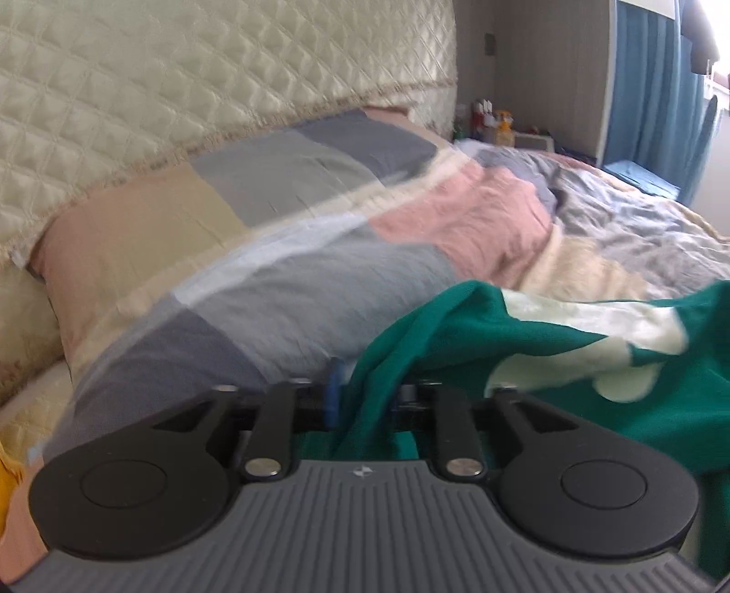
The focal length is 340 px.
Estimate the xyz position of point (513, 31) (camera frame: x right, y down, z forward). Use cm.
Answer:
(55.6, -98.7, 93.1)

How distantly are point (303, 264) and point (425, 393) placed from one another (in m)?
0.15

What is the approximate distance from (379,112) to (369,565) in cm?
59.6

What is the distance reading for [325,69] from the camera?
480 millimetres

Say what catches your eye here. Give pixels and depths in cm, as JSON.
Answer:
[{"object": "pillow", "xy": [182, 219], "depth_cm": 27.5}, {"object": "headboard", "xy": [182, 82], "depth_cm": 32.5}]

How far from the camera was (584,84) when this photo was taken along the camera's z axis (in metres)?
0.90

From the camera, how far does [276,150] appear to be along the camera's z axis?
378 mm

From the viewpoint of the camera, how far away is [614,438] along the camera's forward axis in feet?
0.19

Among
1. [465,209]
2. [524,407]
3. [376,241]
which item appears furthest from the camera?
[465,209]

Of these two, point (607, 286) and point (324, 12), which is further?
point (324, 12)

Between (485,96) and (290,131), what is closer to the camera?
(290,131)

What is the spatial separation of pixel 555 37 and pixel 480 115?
49.1 cm

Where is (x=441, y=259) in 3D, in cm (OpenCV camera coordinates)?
(6.1, -2.7, 27.6)

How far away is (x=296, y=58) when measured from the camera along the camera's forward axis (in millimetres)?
433

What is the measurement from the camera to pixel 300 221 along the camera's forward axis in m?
0.29

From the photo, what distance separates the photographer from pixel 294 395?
0.302ft

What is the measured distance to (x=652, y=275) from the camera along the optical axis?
34.5 cm

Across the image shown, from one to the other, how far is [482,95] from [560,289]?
1.02m
